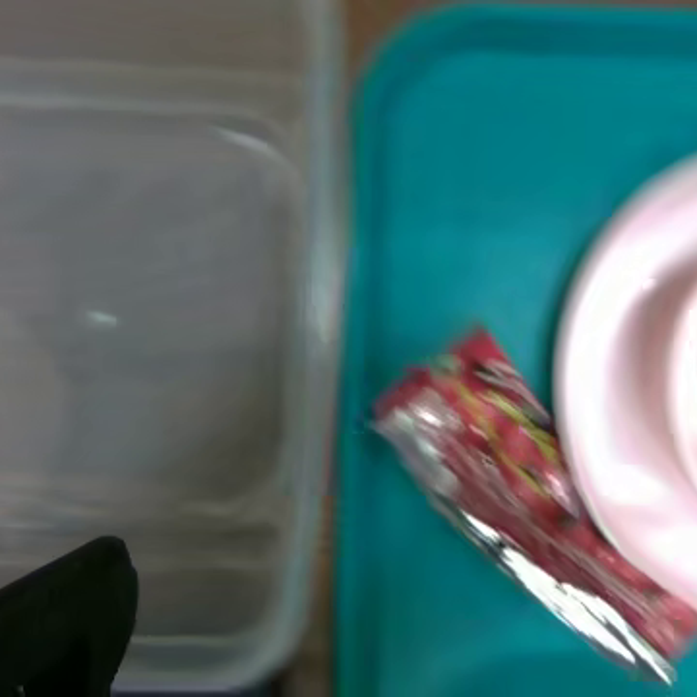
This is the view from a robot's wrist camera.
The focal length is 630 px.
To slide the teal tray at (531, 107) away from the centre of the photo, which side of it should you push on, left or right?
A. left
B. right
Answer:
A
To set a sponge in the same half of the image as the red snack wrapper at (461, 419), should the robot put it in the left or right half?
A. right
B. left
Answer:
A
